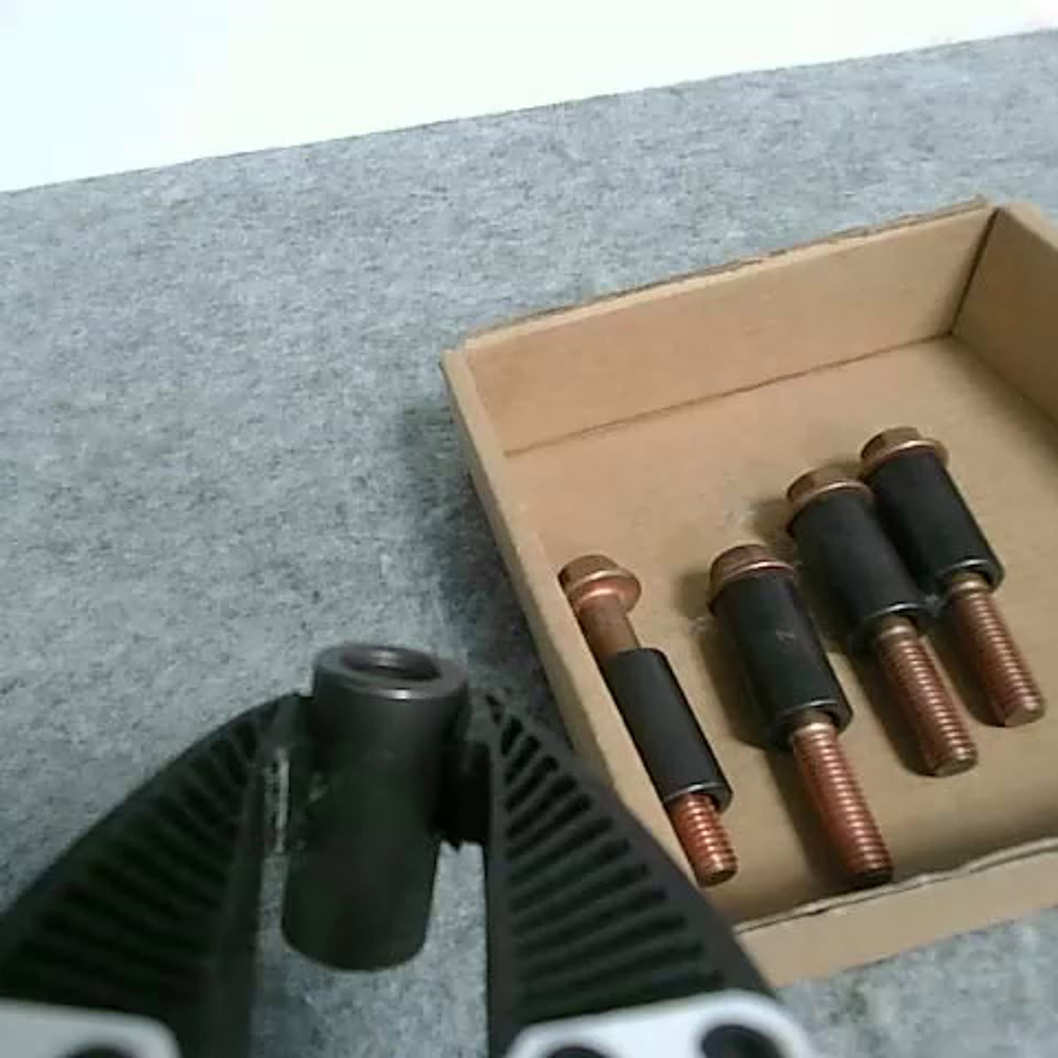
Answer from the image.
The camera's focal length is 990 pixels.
the black sleeve width across	2.2 cm.
real length of the black sleeve	4.0 cm.
more remote of the black sleeve and the box	The box.
dist the box located at (737, 364) to the black sleeve located at (369, 825)	19.1 cm.
